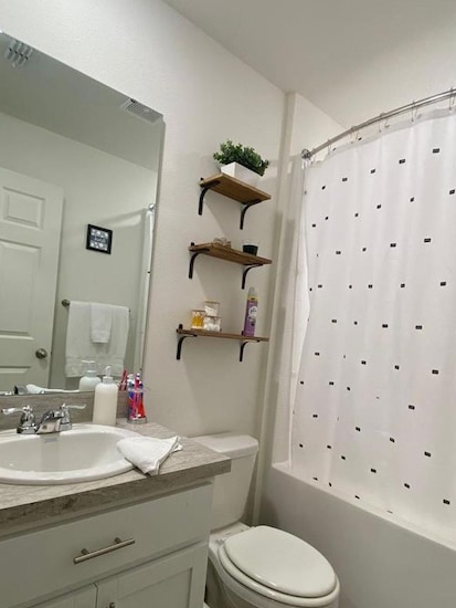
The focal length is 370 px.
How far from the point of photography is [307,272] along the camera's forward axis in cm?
193

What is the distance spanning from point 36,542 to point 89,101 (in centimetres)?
139

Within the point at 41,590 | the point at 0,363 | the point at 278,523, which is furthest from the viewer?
the point at 278,523

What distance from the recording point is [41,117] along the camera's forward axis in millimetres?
1346

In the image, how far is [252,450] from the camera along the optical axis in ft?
5.33

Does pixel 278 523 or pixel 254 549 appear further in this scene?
pixel 278 523

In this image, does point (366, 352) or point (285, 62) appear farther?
point (285, 62)

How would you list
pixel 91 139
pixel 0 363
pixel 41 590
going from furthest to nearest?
pixel 91 139, pixel 0 363, pixel 41 590

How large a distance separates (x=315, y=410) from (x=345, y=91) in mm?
1605

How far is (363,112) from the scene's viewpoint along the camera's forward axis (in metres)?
2.14

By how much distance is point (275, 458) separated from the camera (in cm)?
187

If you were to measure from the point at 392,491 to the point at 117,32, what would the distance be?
2.05 meters

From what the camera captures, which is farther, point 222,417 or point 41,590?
point 222,417

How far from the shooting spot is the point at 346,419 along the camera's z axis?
5.27ft

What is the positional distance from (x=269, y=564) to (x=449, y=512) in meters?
0.69

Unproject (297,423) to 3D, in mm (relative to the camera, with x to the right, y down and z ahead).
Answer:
(353, 615, 1801)

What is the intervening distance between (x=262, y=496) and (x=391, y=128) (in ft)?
6.06

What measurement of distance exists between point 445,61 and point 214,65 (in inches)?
39.0

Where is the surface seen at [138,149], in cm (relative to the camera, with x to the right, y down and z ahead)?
(-34, -57, 154)

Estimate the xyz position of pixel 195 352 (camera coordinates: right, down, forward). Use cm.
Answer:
(-14, 24, 170)

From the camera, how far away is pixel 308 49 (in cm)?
178

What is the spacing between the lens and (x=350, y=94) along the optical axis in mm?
2027

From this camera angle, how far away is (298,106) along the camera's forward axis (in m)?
2.08
